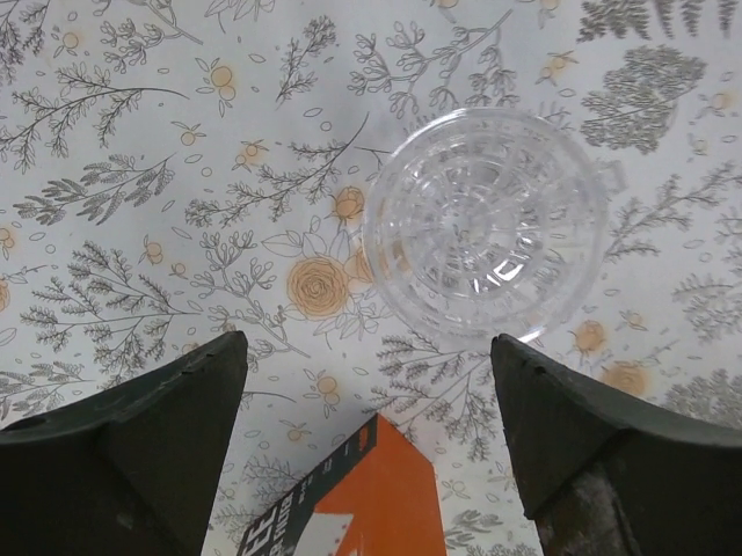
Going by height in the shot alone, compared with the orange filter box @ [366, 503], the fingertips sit higher.
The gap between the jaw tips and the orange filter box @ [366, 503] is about 106 millimetres.
